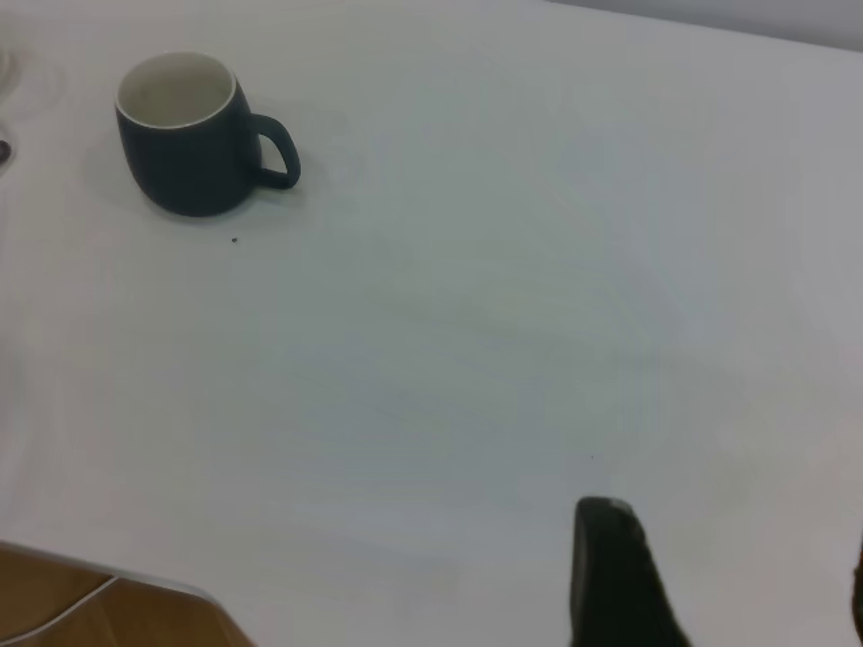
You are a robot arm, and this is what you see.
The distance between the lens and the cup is 524 millimetres.
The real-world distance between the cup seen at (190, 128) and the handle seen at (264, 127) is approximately 58 millimetres.
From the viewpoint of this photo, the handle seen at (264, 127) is 566 millimetres away.
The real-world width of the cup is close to 92 millimetres.
